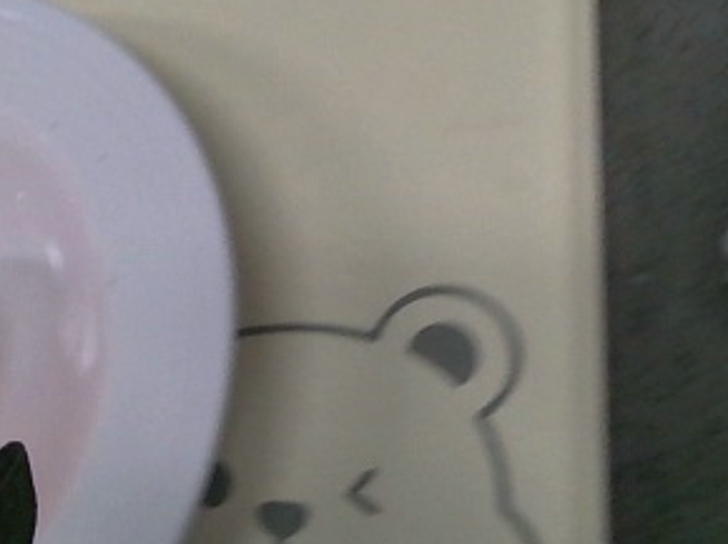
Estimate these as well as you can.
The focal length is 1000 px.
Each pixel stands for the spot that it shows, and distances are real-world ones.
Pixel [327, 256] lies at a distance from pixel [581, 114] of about 75 millimetres.
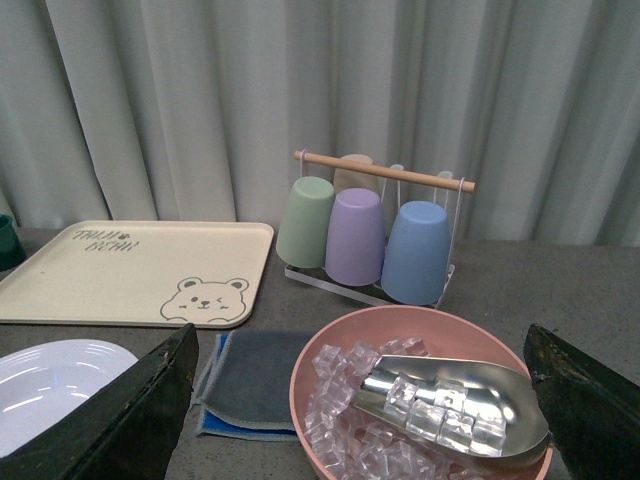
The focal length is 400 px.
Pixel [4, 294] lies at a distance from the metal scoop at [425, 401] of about 607 millimetres.
